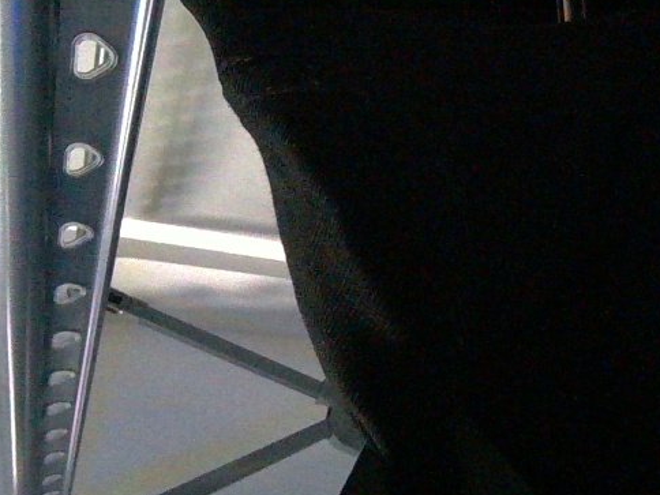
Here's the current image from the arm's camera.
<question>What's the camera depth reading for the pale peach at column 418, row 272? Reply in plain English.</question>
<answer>I can't find the pale peach in this picture.</answer>
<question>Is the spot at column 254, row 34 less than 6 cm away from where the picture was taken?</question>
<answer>No</answer>
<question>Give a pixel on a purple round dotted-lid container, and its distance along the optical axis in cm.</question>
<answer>No purple round dotted-lid container in view, so I can't say.</answer>
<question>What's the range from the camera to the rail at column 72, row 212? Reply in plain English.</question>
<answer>The range from the camera to the rail at column 72, row 212 is 27.7 cm.</answer>
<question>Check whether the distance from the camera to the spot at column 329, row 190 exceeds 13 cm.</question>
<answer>No</answer>
